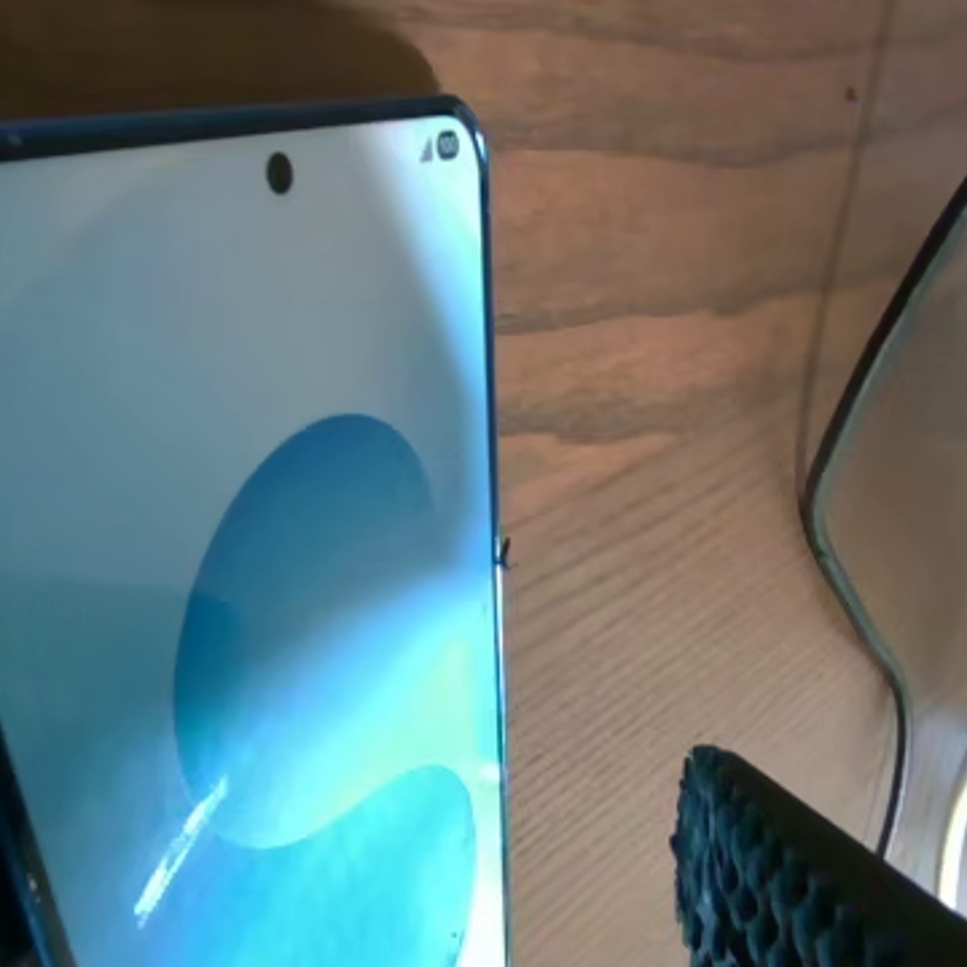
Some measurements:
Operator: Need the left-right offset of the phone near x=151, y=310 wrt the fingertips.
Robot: Left 0.8in.
